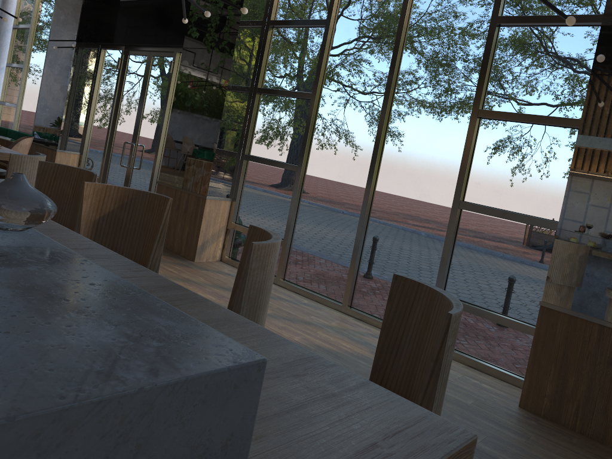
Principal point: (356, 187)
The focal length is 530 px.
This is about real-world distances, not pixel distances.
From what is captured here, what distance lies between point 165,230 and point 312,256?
119 inches

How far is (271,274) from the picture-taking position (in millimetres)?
2078

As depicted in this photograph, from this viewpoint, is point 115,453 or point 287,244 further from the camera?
point 287,244

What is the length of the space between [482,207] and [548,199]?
544 millimetres

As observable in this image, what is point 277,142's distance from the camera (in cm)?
616

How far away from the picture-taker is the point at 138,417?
0.55 metres

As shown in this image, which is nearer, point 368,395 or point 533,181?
point 368,395

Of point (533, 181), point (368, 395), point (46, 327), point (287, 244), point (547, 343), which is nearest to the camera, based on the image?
point (46, 327)

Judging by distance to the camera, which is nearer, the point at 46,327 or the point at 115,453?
the point at 115,453

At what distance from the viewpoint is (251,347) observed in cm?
111

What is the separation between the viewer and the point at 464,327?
457 centimetres

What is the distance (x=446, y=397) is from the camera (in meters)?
3.71

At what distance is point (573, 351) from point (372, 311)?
2033 mm

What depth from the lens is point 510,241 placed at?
440 cm

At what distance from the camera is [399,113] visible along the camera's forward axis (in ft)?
17.0

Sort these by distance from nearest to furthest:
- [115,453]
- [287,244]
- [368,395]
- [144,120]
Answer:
1. [115,453]
2. [368,395]
3. [287,244]
4. [144,120]

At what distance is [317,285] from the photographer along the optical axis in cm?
561

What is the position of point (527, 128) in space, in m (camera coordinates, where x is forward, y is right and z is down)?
(4.40, 1.41, -0.48)

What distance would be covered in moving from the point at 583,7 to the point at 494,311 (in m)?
2.56

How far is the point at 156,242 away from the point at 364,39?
3.51 meters

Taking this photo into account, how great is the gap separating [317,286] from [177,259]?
1.77m

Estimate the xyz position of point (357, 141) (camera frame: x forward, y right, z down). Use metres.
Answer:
(5.45, 0.01, -0.46)

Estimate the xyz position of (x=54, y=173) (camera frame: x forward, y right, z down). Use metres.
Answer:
(3.30, -1.88, -0.08)
